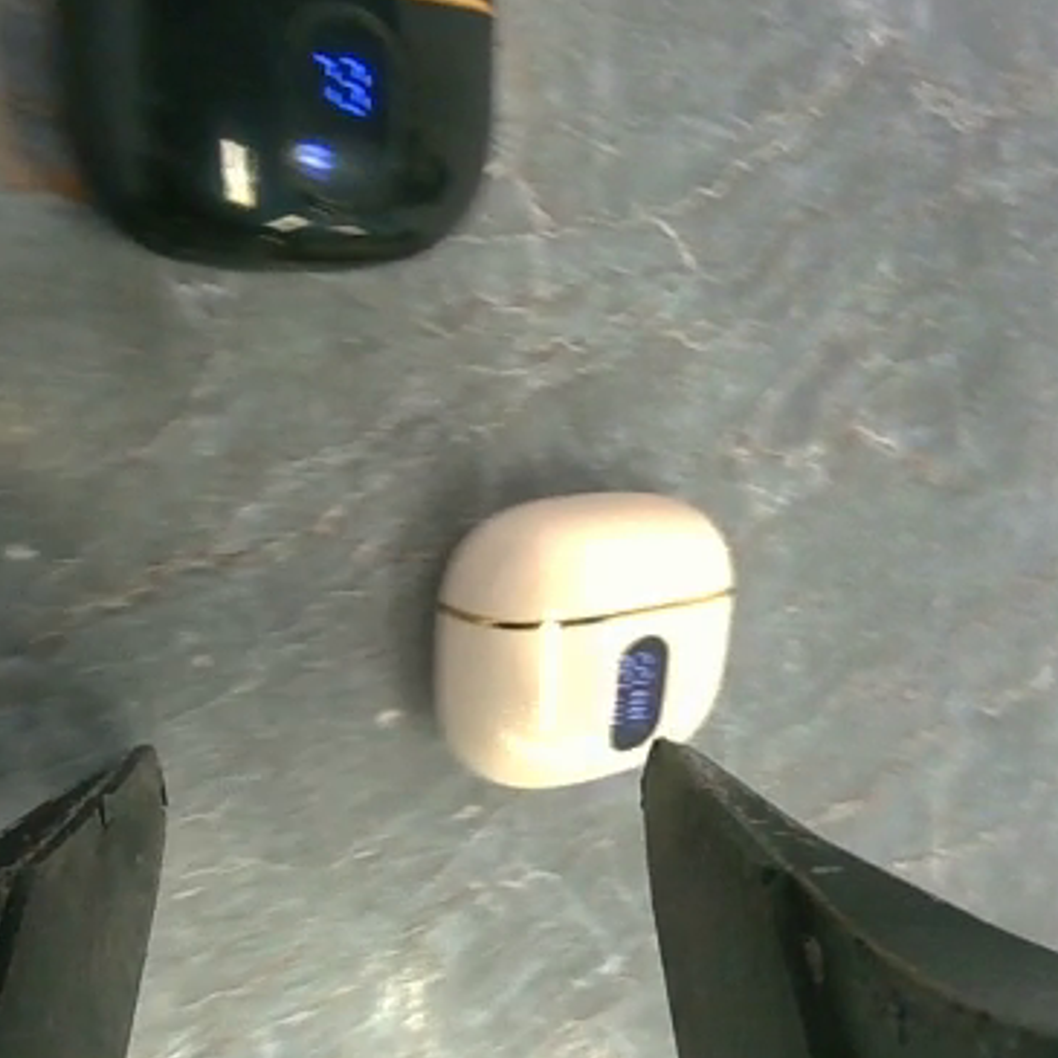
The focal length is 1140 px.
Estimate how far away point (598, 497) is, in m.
0.170
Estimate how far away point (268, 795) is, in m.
0.167
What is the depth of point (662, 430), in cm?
19.7
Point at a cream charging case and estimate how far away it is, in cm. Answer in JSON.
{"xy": [584, 604], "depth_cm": 16.3}
